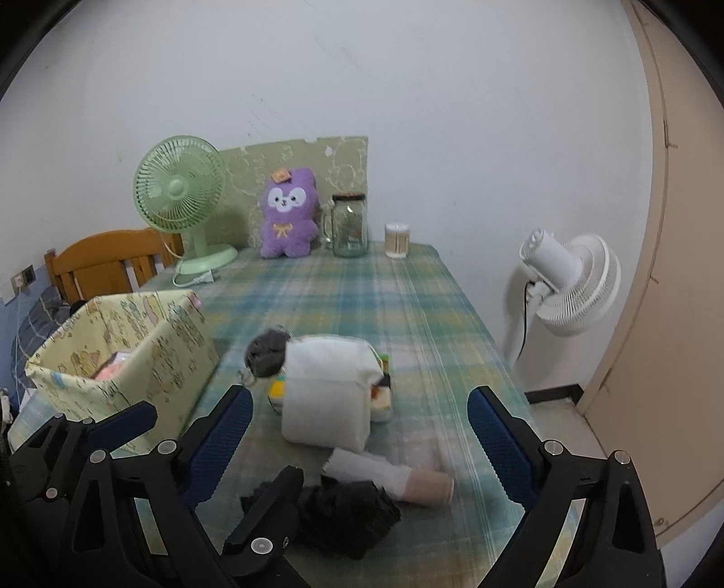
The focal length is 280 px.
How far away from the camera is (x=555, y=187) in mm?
614

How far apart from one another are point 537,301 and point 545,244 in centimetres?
16.3

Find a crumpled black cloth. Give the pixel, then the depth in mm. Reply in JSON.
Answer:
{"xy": [348, 515], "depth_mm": 130}

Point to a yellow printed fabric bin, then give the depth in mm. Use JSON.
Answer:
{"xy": [135, 358], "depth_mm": 161}

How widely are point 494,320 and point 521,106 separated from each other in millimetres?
673

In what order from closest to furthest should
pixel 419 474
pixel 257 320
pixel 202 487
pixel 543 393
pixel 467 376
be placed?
pixel 202 487, pixel 419 474, pixel 467 376, pixel 257 320, pixel 543 393

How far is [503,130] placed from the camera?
0.553m

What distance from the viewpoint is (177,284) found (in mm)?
518

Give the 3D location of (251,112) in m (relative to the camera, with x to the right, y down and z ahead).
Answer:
(-0.276, -0.509, 0.539)

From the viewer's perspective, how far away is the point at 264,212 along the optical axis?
24.02 inches

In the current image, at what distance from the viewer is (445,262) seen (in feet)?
2.441

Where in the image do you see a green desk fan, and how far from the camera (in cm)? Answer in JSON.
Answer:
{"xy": [181, 195], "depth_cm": 45.0}

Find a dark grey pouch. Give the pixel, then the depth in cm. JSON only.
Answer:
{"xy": [267, 352], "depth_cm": 27.4}

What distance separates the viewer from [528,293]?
61.4 cm

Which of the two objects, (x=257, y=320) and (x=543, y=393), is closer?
(x=257, y=320)

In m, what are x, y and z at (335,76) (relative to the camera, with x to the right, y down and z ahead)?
(-0.058, -0.575, 0.501)

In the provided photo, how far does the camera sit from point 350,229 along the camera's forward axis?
0.591m

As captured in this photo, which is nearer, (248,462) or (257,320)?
(248,462)

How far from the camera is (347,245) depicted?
605mm

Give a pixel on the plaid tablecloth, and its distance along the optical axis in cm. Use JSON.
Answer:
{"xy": [407, 317], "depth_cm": 39.7}

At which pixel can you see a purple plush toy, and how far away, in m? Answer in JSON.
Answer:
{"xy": [290, 212], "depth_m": 0.589}

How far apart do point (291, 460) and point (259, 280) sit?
0.394 m

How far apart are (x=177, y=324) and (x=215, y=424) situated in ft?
0.621
